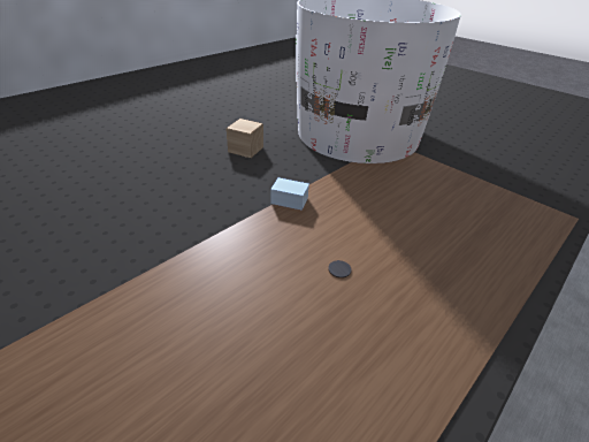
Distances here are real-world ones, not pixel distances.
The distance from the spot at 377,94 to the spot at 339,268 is 10 inches.
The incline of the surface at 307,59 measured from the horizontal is 88°.
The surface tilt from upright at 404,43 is 1°.
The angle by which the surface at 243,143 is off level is 90°.
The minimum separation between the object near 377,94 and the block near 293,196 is 4 inches.
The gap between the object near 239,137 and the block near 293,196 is 4 inches.
